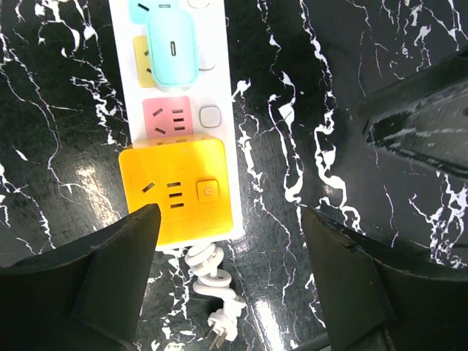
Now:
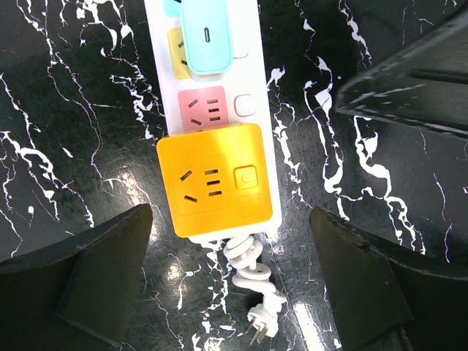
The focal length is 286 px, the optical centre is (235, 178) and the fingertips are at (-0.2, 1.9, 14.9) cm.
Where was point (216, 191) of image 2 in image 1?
[178, 203]
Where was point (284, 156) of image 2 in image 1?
[248, 165]
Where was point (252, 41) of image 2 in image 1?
[219, 53]
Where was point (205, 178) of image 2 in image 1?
[168, 190]
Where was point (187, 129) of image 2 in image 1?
[151, 137]
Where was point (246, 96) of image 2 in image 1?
[211, 108]
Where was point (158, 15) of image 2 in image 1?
[123, 21]
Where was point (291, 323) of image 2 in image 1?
[250, 326]
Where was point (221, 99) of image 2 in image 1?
[186, 109]
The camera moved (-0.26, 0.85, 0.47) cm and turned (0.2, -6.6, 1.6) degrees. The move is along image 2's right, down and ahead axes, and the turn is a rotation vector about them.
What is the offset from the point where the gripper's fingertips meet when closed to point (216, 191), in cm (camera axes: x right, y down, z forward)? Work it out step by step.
Match in image 1: (178, 203)
Lens distortion: small
Without the rotation = (178, 203) rotated by (-0.2, 6.6, -1.6) degrees = (212, 205)
Shift in y = 205 − 191 = 14 px
Pixels from centre = 205 − 178 = 27 px
Depth = (focal length × move down − pixels from centre × move ahead) ÷ shift = (286 × 0.85 − 27 × 0.47) ÷ 14 = (243.1 − 12.69) ÷ 14 = 230.41 ÷ 14 = 16.5 cm
Right of the camera = (x − centre x) × depth ÷ focal length = (216 − 235) × 16.5 ÷ 286 = -1.1 cm
Down from the camera = (y − centre y) × depth ÷ focal length = (191 − 178) × 16.5 ÷ 286 = 0.8 cm
From the fingertips = (right, down, depth) − fingertips = (-1.1, 0.8, 16.5) − (-0.2, 1.9, 14.9) = (-0.9, -1.1, 1.6) cm
Is that point where the fingertips would close? no
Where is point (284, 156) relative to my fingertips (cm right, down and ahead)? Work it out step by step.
Match in image 1: (248, 165)
Lens distortion: small
Without the rotation = (248, 165) rotated by (-0.2, 6.6, -1.6) degrees = (281, 165)
Shift in y = 165 − 156 = 9 px, too small to triangulate
Depth by eye ≈ 25.7 cm
Right of the camera = (x − centre x) × depth ÷ focal length = (284 − 235) × 25.7 ÷ 286 = 4.4 cm
Down from the camera = (y − centre y) × depth ÷ focal length = (156 − 178) × 25.7 ÷ 286 = -2.0 cm
From the fingertips = (right, down, depth) − fingertips = (4.4, -2.0, 25.7) − (-0.2, 1.9, 14.9) = (4.6, -3.9, 10.8) cm
Is that point where the fingertips would close? no
